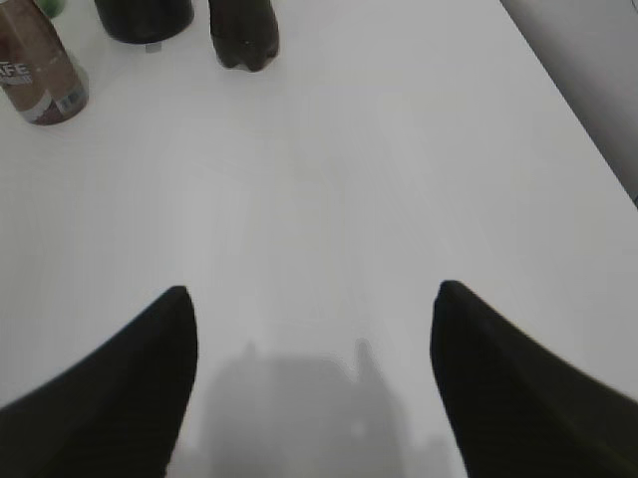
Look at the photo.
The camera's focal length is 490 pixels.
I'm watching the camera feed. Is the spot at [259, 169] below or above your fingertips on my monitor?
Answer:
above
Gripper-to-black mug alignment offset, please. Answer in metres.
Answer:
left: 0.147, up: 0.053
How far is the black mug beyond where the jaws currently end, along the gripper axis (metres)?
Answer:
0.372
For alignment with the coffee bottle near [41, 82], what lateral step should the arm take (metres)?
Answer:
left: 0.192
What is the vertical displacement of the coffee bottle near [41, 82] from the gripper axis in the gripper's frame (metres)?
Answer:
up: 0.018
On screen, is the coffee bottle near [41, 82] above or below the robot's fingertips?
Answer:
above
